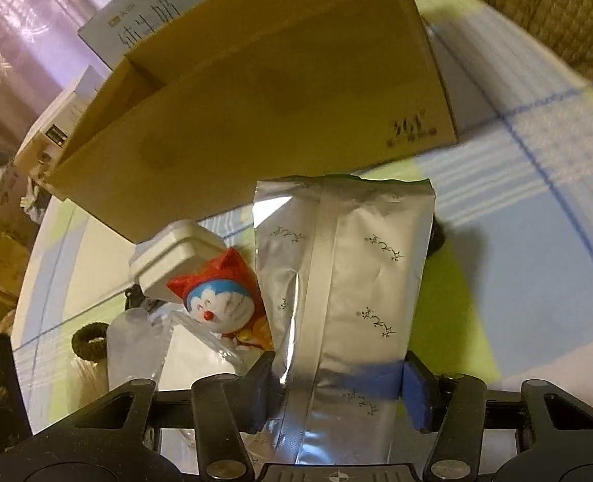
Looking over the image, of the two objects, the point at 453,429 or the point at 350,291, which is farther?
the point at 350,291

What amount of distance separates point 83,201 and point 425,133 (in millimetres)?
305

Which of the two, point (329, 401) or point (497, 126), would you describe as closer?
point (329, 401)

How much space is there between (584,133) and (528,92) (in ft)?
0.200

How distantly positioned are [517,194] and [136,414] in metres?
0.227

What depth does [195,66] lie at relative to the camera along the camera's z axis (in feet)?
1.416

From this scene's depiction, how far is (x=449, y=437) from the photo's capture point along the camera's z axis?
0.202 feet

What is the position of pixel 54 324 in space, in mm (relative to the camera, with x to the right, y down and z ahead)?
(-322, 102, 421)

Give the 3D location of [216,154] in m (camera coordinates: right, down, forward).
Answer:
(-0.060, -0.064, 0.274)

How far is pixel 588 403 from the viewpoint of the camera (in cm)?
12.8

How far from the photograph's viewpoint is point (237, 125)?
25.0 cm

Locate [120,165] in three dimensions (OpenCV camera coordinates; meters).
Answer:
(-0.143, -0.063, 0.284)

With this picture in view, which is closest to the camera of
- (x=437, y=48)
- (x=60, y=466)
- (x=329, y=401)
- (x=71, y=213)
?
(x=60, y=466)

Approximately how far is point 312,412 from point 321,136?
0.616 ft

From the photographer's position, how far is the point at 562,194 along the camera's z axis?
0.624 feet

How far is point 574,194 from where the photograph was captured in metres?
0.185

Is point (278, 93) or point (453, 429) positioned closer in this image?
point (453, 429)

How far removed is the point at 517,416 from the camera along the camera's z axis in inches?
2.87

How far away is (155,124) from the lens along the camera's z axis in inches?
9.75

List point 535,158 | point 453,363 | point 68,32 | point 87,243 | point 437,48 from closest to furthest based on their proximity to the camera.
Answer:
point 453,363 → point 535,158 → point 437,48 → point 87,243 → point 68,32

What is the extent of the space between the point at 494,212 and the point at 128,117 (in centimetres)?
25.0

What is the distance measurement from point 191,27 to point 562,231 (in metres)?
0.420

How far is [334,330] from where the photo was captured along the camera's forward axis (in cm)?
12.3
